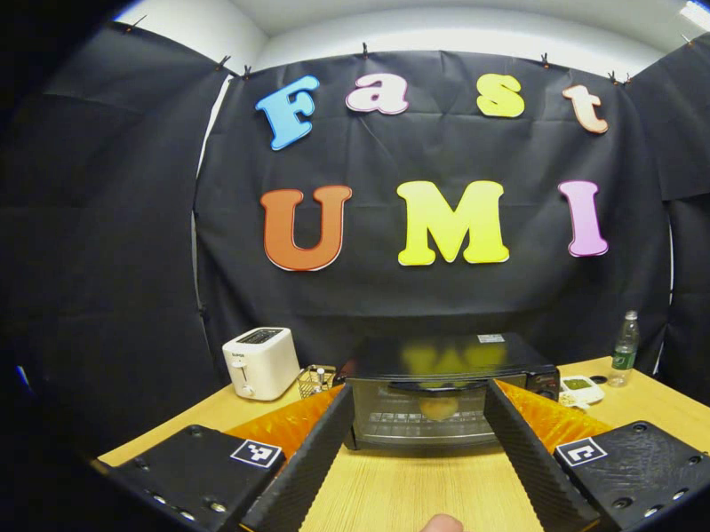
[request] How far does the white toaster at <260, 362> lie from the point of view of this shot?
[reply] Somewhere near 554 millimetres.
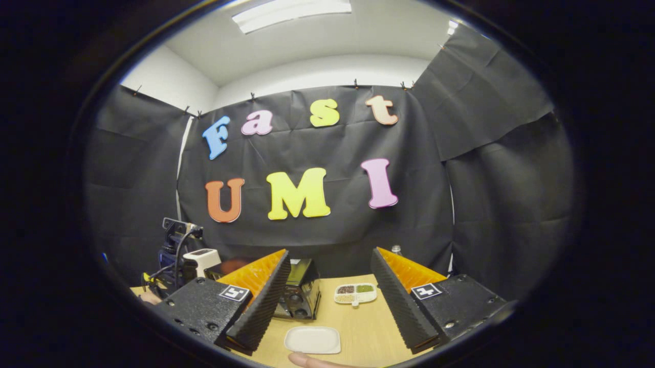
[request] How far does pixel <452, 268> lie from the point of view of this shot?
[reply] Somewhere near 690 millimetres.
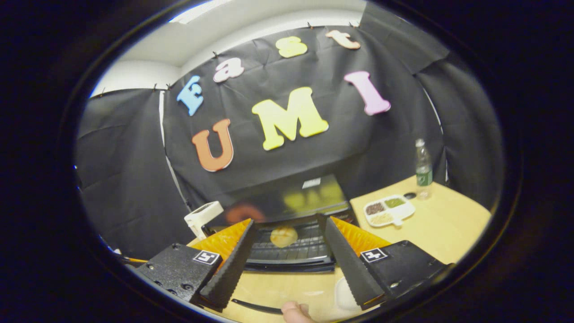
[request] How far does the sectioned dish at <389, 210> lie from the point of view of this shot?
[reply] Somewhere near 368 millimetres.
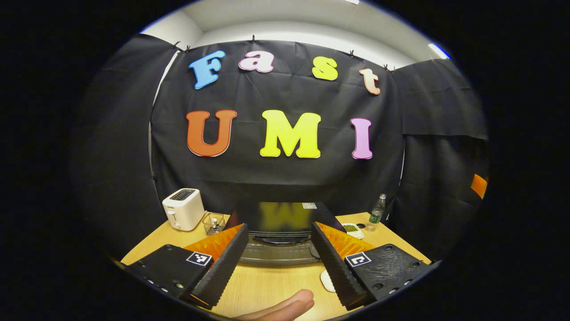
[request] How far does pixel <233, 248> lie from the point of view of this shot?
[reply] Somewhere near 91 millimetres.
